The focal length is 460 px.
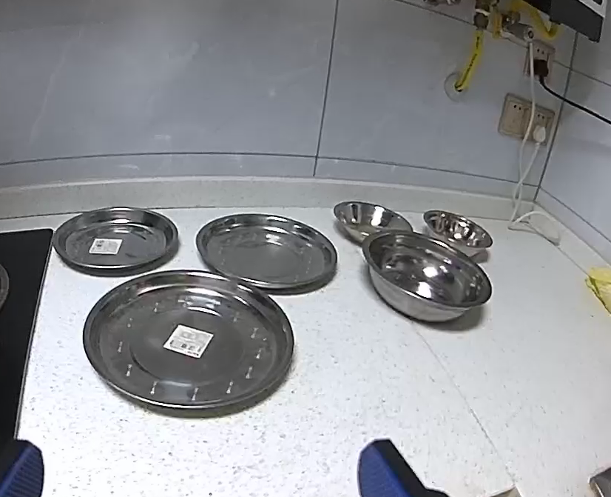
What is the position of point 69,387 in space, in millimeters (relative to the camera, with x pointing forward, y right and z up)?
(355, -210, -122)

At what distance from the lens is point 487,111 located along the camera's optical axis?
0.83 meters

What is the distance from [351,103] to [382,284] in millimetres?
336

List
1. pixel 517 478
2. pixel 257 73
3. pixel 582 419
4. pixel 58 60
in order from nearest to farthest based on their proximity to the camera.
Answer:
pixel 517 478 < pixel 582 419 < pixel 58 60 < pixel 257 73

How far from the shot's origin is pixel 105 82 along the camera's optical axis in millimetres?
576

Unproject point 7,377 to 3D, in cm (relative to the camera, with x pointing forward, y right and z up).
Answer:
(34.1, -27.2, -11.4)

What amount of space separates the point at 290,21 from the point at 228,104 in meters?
0.16

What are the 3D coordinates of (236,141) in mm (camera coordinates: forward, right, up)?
(696, -103, 170)

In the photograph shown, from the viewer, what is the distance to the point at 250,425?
36.3 centimetres

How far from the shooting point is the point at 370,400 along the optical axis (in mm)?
418

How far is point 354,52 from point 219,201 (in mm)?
331

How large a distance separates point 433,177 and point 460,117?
131 mm

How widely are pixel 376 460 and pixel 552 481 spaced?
39.1 centimetres

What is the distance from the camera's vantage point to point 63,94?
559 mm

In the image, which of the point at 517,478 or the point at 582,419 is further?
the point at 582,419

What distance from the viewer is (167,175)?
681mm

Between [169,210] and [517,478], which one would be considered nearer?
[517,478]

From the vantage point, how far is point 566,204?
90.4cm

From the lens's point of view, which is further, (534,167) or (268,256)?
(534,167)

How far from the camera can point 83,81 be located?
562 millimetres

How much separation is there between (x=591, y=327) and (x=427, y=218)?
0.34m

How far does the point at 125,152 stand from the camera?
0.64m

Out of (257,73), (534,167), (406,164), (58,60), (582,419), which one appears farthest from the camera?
(534,167)
